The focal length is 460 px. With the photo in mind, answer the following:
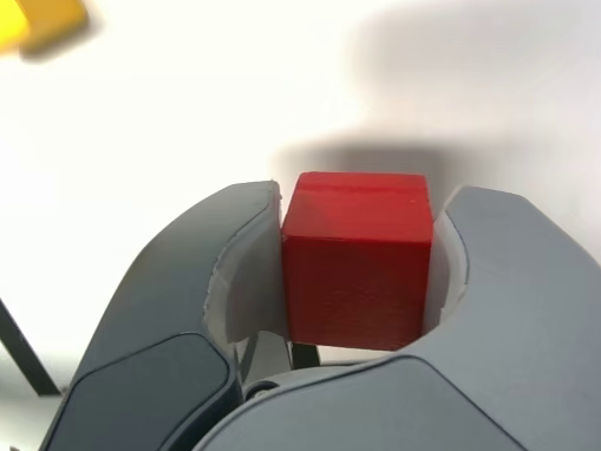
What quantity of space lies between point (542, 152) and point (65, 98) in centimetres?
21.2

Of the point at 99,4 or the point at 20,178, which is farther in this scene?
the point at 20,178

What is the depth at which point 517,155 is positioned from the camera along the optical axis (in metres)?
0.201

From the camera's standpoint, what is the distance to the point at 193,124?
20.7cm

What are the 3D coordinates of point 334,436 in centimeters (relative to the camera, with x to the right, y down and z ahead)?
(0.4, 2.5, 5.5)

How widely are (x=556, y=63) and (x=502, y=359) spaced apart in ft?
0.527

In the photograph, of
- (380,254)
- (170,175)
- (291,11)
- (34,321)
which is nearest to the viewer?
(380,254)

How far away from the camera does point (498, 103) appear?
0.191 meters

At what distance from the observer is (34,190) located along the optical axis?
0.762 ft

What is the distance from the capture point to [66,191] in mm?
231

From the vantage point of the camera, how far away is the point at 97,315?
0.893ft

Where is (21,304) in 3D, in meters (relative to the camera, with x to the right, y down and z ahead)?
(-0.171, 0.048, 0.274)

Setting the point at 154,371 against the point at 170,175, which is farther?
the point at 170,175

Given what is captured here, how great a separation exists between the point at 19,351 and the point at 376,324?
0.903 ft

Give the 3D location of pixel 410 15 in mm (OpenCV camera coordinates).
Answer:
(42, -80, 178)

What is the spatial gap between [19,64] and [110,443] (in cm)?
20.0

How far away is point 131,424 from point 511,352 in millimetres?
53

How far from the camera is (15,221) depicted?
24.3cm

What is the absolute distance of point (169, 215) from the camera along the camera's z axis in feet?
0.761

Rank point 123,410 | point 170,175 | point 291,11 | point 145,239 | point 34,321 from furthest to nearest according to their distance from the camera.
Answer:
point 34,321 → point 145,239 → point 170,175 → point 291,11 → point 123,410

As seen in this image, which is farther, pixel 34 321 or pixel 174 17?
pixel 34 321

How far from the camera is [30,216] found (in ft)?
0.790

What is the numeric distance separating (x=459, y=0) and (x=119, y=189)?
0.565ft
